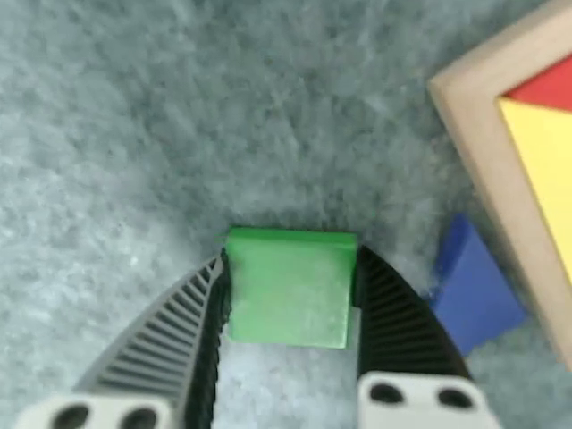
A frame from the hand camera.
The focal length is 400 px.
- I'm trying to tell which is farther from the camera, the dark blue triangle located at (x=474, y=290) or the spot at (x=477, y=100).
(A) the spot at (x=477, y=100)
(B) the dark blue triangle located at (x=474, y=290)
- B
